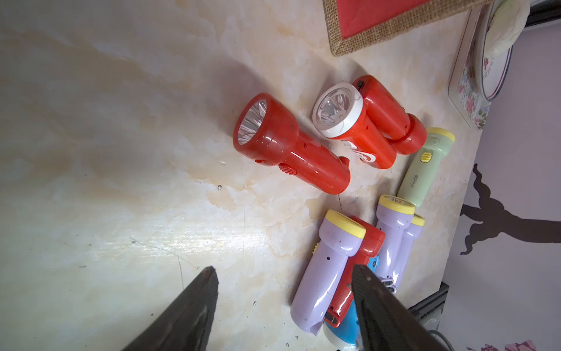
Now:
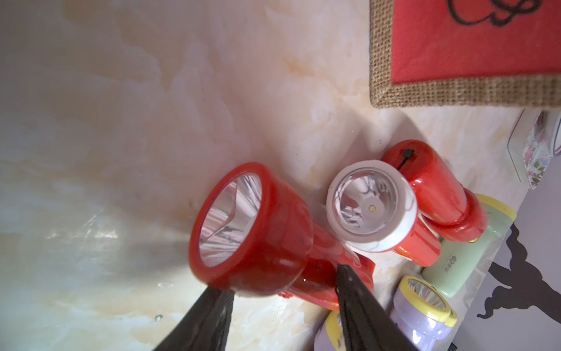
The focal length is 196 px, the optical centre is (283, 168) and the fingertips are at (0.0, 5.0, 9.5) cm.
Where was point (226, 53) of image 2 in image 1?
[245, 21]
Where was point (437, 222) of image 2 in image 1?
[391, 139]
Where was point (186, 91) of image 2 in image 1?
[227, 43]
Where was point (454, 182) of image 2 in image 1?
[394, 103]
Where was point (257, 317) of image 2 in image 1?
[277, 204]
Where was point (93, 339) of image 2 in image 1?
[187, 192]
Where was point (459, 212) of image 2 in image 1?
[403, 125]
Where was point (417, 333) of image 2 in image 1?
[393, 229]
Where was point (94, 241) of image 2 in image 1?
[186, 128]
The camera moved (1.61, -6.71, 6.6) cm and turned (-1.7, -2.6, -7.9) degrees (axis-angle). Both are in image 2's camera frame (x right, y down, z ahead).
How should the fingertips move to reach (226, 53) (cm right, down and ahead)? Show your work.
In image 1: (245, 21)
Lens distortion: small
Corrected for the turn = (245, 21) rotated by (1.7, 2.6, 7.9) degrees = (275, 9)
Parallax in x = 275 − 226 = 49 px
Pixels from centre = 275 − 283 = -8 px
Depth = (focal length × move right − pixels from centre × move ahead) ÷ parallax = (196 × 1.61 − (-8) × 6.6) ÷ 49 = (315.56 − (-52.8)) ÷ 49 = 368.36 ÷ 49 = 7.5 cm
Right of the camera ≈ -2.2 cm
Down from the camera ≈ -4.1 cm
Offset = (right, down, depth) − fingertips = (-2.2, -4.1, 7.5) − (0.0, 5.0, 9.5) = (-2.2, -9.1, -2.0) cm
Would closing now pinch that exact spot? no
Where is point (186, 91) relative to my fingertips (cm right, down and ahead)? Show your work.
In image 1: (227, 43)
Lens distortion: small
Corrected for the turn = (227, 43) rotated by (1.7, 2.6, 7.9) degrees = (254, 30)
Parallax in x = 254 − 186 = 68 px
Pixels from centre = 254 − 283 = -29 px
Depth = (focal length × move right − pixels from centre × move ahead) ÷ parallax = (196 × 1.61 − (-29) × 6.6) ÷ 68 = (315.56 − (-191.4)) ÷ 68 = 506.96 ÷ 68 = 7.5 cm
Right of the camera ≈ -3.7 cm
Down from the camera ≈ -2.7 cm
Offset = (right, down, depth) − fingertips = (-3.7, -2.7, 7.5) − (0.0, 5.0, 9.5) = (-3.7, -7.7, -2.0) cm
Would closing now pinch that exact spot? no
